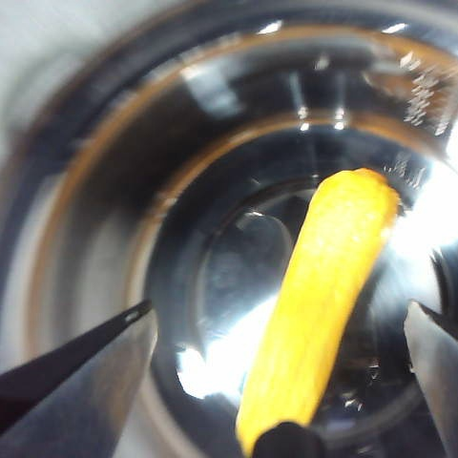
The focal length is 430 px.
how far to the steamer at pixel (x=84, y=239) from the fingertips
98 millimetres in a straight line.
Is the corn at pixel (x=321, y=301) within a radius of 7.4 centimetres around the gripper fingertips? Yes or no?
yes
